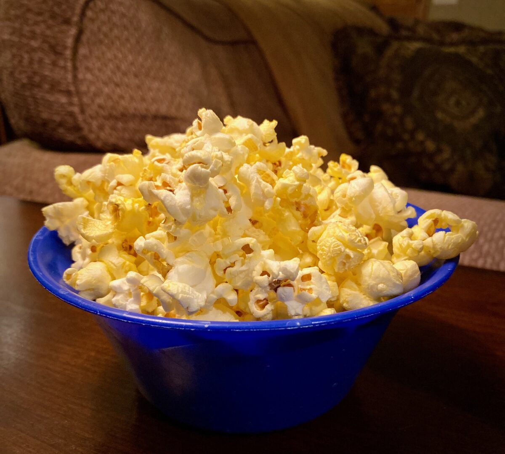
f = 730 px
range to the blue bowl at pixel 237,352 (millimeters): 249
